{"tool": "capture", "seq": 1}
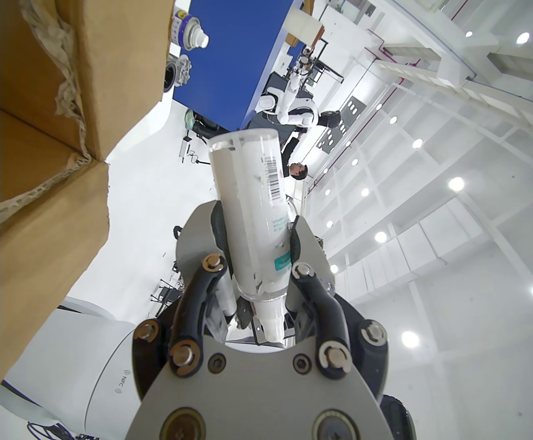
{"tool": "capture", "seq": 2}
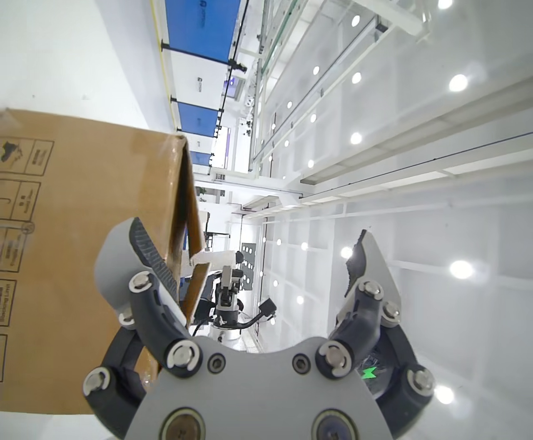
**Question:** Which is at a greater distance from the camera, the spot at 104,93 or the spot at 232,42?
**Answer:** spot at 232,42

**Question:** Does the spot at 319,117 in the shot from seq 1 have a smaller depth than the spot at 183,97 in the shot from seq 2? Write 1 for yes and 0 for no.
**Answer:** 1

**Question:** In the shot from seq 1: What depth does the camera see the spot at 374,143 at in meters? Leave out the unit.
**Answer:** 8.63

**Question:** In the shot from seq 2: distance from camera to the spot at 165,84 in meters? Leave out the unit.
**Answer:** 3.30

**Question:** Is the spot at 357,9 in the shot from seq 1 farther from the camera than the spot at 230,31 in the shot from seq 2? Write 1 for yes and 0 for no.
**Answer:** 1

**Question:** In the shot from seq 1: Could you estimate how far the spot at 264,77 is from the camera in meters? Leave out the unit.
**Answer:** 0.89

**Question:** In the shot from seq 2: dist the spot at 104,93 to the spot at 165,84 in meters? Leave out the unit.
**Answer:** 3.90

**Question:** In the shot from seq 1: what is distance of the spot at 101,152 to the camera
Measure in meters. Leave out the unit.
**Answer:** 0.13

